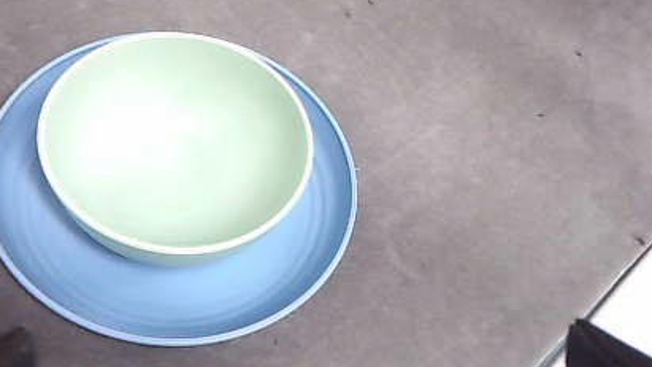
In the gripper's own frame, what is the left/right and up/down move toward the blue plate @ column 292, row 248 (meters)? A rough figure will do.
Move the gripper 0.01 meters left and 0.11 meters down.
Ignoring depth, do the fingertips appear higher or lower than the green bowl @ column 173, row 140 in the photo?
In the photo, the fingertips appear lower than the green bowl @ column 173, row 140.
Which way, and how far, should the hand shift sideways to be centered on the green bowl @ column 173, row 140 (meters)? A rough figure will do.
Approximately 0.08 meters left.
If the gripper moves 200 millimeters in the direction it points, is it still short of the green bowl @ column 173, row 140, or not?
Yes.
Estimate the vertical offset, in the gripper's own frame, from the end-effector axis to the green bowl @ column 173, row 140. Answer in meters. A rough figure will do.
The TCP, moving up or down in the gripper's own frame to center on the green bowl @ column 173, row 140, needs to go 0.06 meters down.
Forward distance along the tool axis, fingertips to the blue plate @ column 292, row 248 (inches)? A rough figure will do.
That'd be 10 inches.
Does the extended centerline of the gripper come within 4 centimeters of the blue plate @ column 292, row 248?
No.
